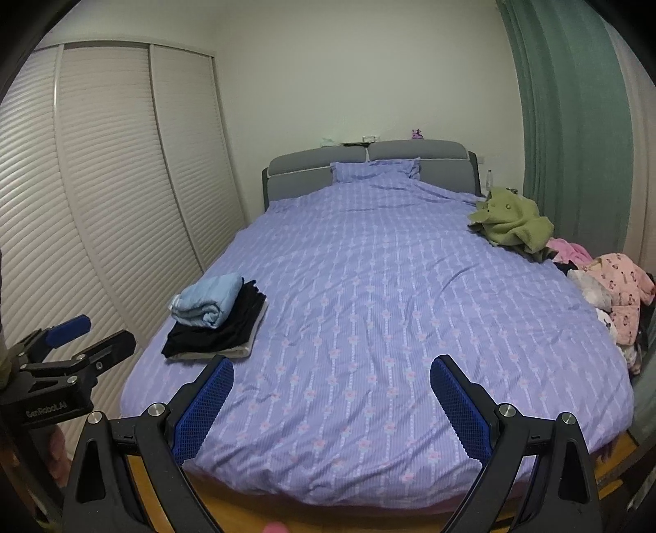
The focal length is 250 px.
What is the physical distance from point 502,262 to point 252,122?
2438mm

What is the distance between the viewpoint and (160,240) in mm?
1443

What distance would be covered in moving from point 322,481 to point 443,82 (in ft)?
8.868

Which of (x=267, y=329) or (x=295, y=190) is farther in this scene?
(x=295, y=190)

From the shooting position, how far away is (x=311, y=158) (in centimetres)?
199.7

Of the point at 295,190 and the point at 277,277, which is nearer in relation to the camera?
the point at 277,277

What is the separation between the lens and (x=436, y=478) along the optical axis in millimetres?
362

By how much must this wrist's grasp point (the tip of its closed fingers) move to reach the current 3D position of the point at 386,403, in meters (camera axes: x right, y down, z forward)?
(0.116, 0.233, 0.379)

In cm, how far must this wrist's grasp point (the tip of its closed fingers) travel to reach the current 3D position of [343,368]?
50.7

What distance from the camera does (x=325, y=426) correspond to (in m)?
0.494

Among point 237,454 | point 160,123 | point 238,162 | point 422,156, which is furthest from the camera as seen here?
point 238,162

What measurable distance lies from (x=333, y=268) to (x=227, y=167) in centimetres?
201.6

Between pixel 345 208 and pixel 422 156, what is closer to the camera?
pixel 345 208

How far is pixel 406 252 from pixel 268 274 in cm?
58.8

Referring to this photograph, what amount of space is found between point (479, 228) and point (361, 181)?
0.949 m

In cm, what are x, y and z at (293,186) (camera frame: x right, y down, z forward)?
(-34.3, -81.1, 202.0)

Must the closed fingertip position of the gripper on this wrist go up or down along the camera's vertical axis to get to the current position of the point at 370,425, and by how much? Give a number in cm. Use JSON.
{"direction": "down", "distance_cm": 27.1}

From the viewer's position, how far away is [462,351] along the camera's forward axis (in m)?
0.586

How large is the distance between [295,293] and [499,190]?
4.143 ft

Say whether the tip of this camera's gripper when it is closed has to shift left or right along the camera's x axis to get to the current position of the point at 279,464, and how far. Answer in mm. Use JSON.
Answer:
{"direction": "left", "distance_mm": 120}

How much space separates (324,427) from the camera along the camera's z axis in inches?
19.34

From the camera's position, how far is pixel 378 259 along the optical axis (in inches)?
39.73

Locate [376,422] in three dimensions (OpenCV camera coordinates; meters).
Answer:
(0.091, 0.302, 0.478)

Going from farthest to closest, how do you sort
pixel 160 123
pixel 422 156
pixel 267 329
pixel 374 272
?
pixel 422 156, pixel 160 123, pixel 374 272, pixel 267 329

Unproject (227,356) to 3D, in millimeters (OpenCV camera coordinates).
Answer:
(-314, 218, 678)

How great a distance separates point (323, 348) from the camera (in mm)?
670

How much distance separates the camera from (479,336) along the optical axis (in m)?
0.611
